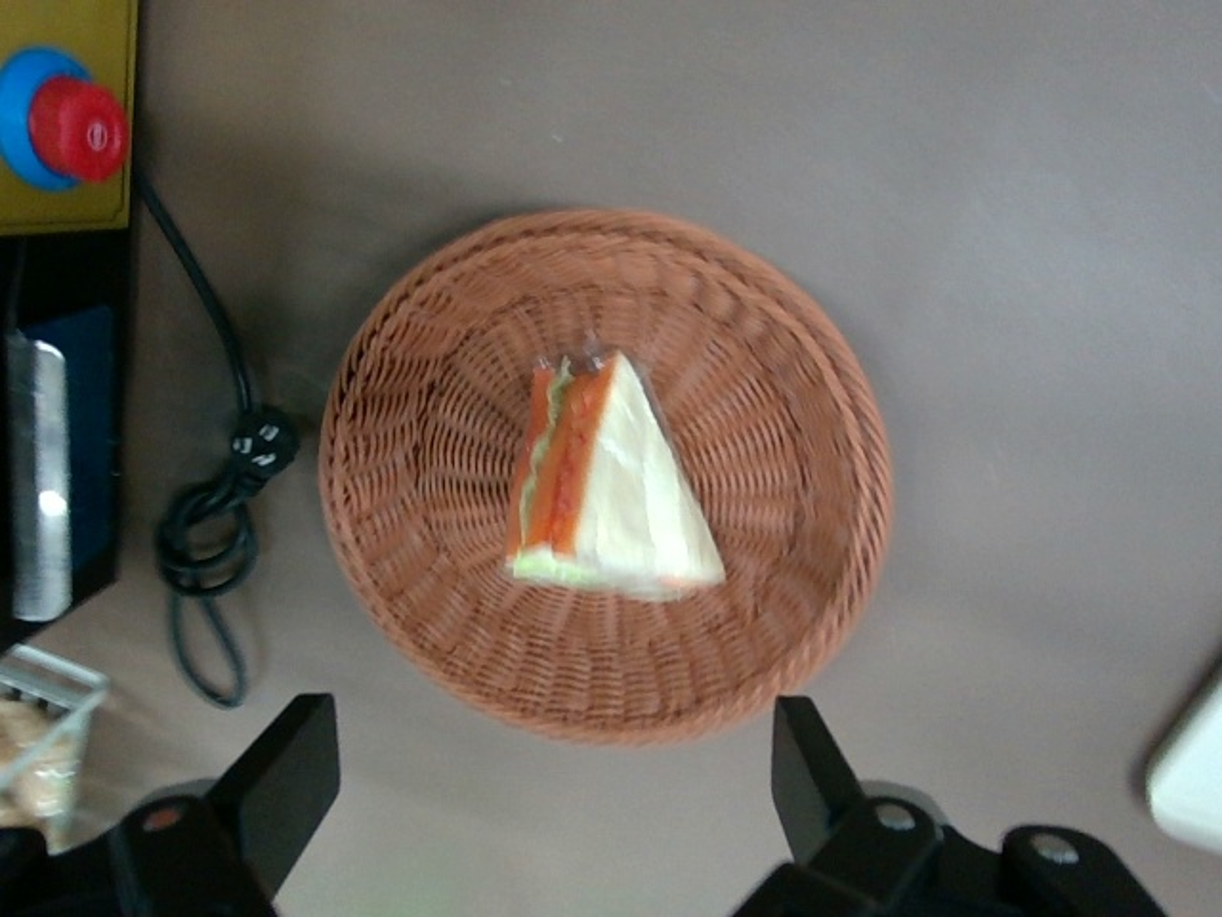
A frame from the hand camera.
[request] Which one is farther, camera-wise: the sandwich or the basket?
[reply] The basket.
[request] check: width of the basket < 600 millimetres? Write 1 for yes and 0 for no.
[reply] 1
